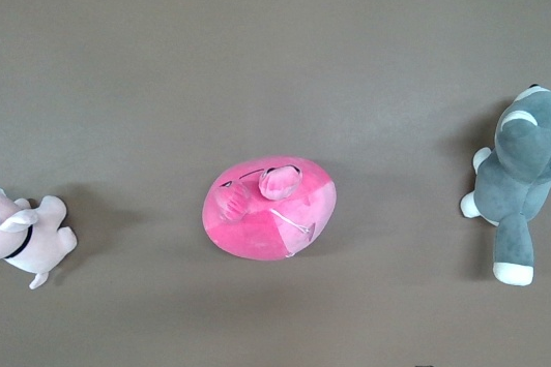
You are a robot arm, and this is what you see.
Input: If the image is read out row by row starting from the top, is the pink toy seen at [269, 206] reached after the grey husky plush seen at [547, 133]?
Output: Yes.
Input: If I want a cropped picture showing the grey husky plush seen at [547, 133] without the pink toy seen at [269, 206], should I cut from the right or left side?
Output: Left.
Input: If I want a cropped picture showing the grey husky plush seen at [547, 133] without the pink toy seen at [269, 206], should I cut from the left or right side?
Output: Left.
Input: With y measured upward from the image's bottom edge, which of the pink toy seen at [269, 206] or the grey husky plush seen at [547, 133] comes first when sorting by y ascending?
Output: The pink toy.
